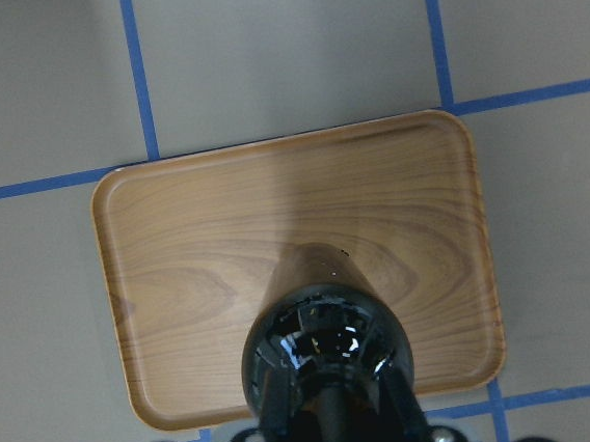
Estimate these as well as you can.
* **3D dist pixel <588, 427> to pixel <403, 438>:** 14.3 inches.
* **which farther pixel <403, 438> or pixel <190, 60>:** Pixel <190, 60>.
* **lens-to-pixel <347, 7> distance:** 15.2 inches.
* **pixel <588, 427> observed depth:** 15.4 inches.
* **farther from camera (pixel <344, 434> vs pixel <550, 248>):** Pixel <550, 248>.
